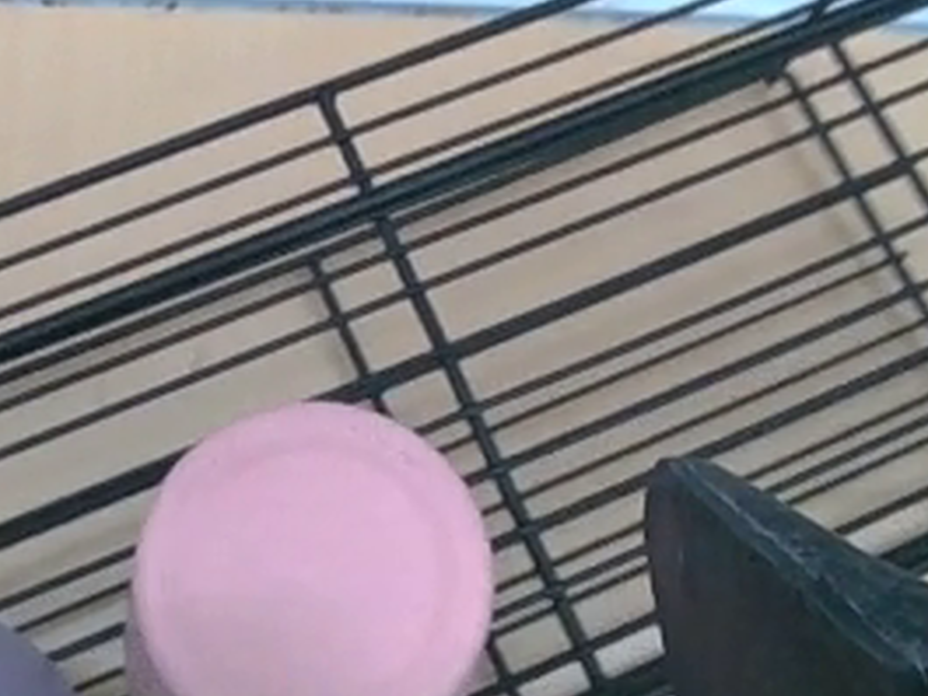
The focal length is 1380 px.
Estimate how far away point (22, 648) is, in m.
0.320
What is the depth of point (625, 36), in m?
0.573
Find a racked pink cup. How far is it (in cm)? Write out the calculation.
Location: (309, 596)
Edge pixels: (136, 559), (472, 671)
Apparent size = sqrt((472 - 136)^2 + (671 - 559)^2) = 354 px
True size ≈ 5.8 cm
Depth = focal length * true size / apparent size = 1380 * 5.8 / 354 = 22.6 cm
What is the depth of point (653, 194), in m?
0.549
